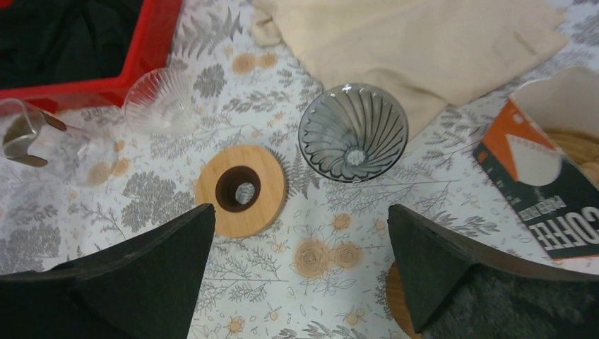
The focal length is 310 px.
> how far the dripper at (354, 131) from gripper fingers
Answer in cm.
23.1 centimetres
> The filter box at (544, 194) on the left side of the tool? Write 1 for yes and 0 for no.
0
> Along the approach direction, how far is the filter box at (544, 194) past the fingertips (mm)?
70 millimetres
